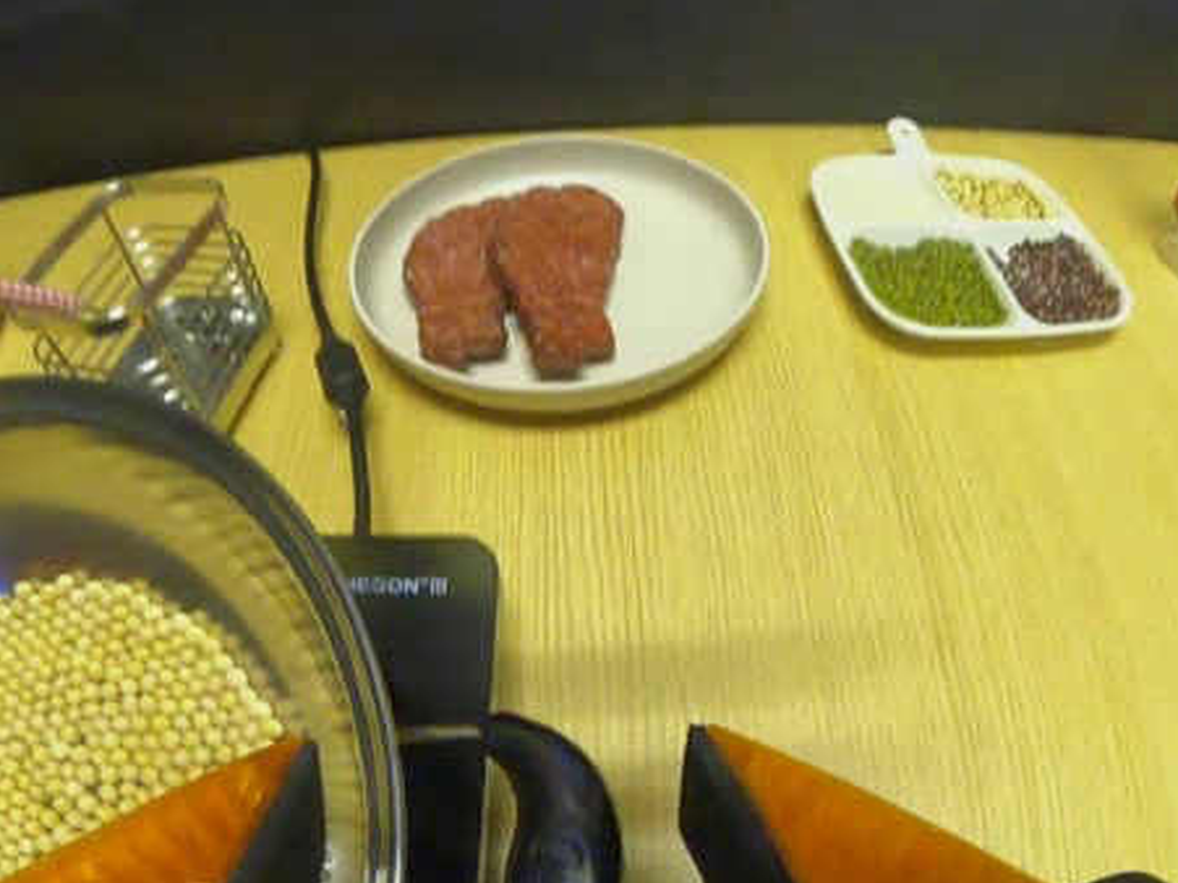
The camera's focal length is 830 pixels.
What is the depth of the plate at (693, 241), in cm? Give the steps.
True size ≈ 20.7 cm
Opposite edges: (348, 274), (764, 274)
Size in pixels = 764 - 348 = 416 px
Distance = focal length · true size / size in pixels = 830 · 20.7 / 416 = 41.3 cm
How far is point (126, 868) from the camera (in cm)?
9.5
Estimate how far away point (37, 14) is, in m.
0.43
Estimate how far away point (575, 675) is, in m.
0.28
